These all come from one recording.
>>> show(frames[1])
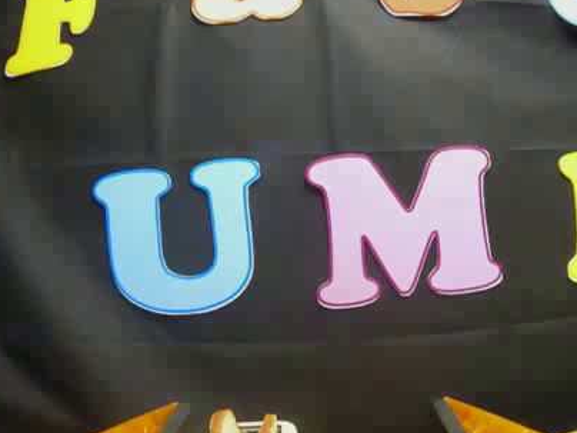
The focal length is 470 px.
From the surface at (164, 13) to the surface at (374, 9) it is 42 centimetres.
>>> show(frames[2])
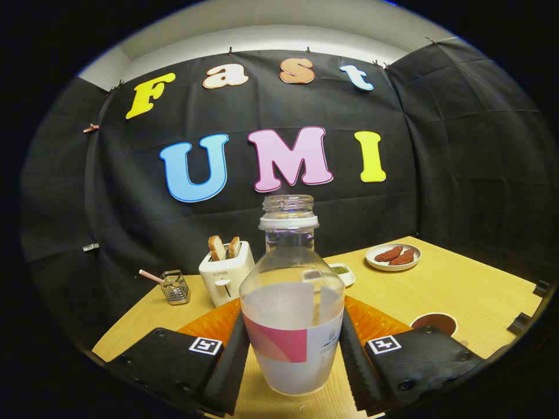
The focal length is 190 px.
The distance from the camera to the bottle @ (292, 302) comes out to 8 centimetres.
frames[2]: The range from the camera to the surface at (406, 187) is 93 centimetres.
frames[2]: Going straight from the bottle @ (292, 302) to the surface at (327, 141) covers 85 centimetres.
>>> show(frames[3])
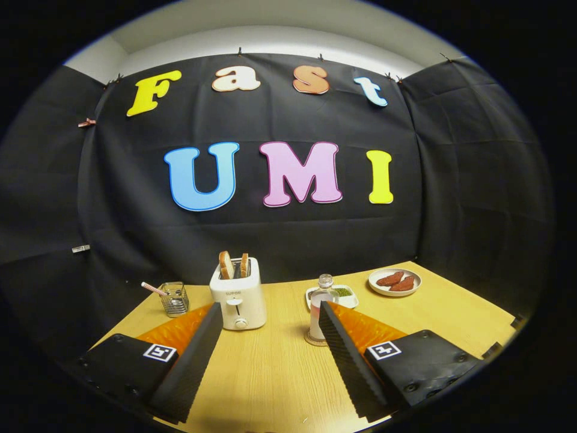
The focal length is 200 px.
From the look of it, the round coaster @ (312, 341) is 35 centimetres from the camera.
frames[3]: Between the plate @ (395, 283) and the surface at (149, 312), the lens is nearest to the surface at (149, 312).
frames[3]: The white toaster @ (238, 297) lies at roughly 39 centimetres from the camera.
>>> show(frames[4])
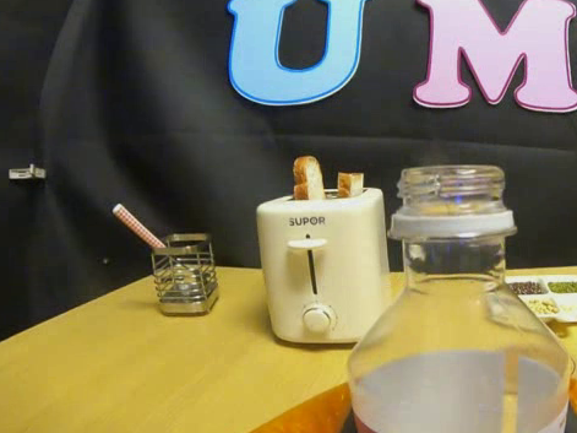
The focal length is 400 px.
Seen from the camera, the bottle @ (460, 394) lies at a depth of 8 centimetres.
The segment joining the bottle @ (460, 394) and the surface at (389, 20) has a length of 75 centimetres.
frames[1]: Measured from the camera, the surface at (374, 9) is 85 centimetres away.
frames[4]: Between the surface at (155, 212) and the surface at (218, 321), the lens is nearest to the surface at (218, 321).
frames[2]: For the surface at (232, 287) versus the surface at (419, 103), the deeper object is the surface at (419, 103).
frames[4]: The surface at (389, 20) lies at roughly 66 centimetres from the camera.
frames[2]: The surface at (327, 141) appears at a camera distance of 80 centimetres.
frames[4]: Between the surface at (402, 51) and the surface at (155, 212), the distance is 59 centimetres.
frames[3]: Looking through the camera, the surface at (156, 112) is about 59 centimetres away.
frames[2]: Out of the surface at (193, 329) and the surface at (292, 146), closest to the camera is the surface at (193, 329).
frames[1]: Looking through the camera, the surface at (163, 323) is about 77 centimetres away.
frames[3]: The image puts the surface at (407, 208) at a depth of 98 centimetres.
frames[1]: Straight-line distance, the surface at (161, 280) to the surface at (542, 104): 84 centimetres.
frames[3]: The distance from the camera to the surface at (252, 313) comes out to 40 centimetres.
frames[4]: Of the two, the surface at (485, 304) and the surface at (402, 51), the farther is the surface at (402, 51).
